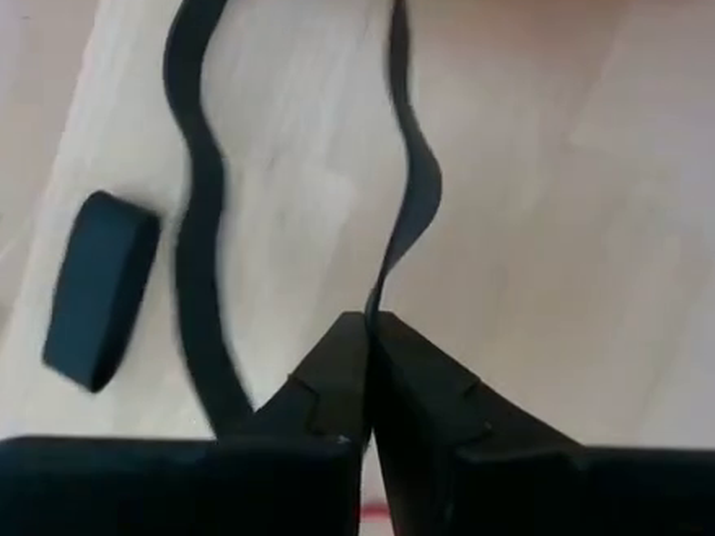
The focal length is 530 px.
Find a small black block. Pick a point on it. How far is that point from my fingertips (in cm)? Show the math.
Where the fingertips would meet: pixel (353, 340), depth ≈ 11.0 cm
Small black block: pixel (113, 241), depth ≈ 15.4 cm
Ahead = object depth - fingertip depth = 15.4 - 11.0 = 4.4 cm
Right of the fingertips ≈ -6.6 cm
Down from the fingertips ≈ -2.1 cm
Straight-line distance = √(ahead² + right² + down²) = √(4.4² + (-6.6)² + (-2.1)²) = 8.2 cm
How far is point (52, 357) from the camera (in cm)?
16.1
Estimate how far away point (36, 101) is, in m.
0.163
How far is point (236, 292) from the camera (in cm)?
15.9
